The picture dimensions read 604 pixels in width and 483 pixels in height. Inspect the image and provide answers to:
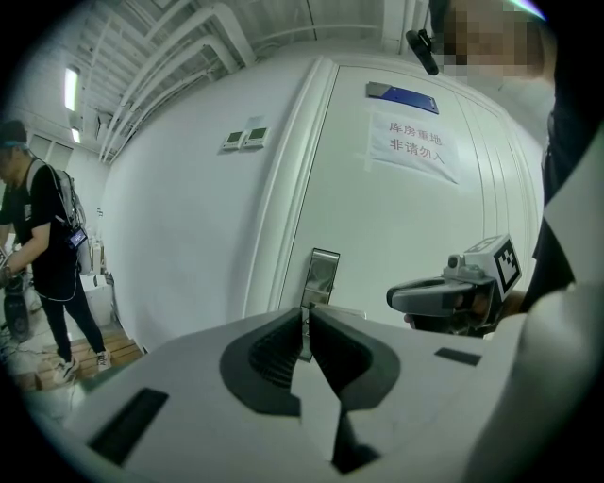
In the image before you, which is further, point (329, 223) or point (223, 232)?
point (223, 232)

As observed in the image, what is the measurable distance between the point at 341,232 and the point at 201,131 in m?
0.859

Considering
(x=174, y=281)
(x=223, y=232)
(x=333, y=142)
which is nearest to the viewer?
(x=333, y=142)

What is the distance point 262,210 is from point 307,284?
0.232m

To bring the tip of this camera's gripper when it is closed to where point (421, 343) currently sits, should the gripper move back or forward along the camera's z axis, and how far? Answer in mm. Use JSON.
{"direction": "back", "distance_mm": 66}

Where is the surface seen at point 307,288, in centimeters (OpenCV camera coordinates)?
(0.9, 12.3, 35.6)

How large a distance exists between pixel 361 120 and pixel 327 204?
32.6 centimetres

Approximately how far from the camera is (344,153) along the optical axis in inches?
14.70

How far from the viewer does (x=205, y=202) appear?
18.57 inches

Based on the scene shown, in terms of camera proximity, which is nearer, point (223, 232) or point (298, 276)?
point (298, 276)

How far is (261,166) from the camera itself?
424 mm

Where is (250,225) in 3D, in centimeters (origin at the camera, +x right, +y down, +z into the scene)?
(-15.8, -4.4, 40.8)

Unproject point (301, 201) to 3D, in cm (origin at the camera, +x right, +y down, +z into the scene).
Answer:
(-0.6, -11.0, 38.9)

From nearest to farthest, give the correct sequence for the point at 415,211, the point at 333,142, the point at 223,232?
the point at 415,211 → the point at 333,142 → the point at 223,232

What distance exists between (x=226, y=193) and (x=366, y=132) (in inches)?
19.98

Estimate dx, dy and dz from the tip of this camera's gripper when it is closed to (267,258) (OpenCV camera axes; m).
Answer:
(-0.106, -0.006, 0.269)

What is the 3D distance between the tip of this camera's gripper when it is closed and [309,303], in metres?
0.264

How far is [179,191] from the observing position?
0.523 m

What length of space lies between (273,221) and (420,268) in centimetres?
41.3

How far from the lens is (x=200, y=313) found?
434 mm

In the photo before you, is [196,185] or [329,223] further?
[196,185]

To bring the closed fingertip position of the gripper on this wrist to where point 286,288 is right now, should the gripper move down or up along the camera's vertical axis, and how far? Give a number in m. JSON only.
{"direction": "down", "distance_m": 0.077}

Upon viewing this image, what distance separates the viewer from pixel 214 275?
0.429 m

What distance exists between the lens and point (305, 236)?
0.381m

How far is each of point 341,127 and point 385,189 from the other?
25.0cm

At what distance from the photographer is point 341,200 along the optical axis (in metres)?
0.368

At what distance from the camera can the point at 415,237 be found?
316 mm
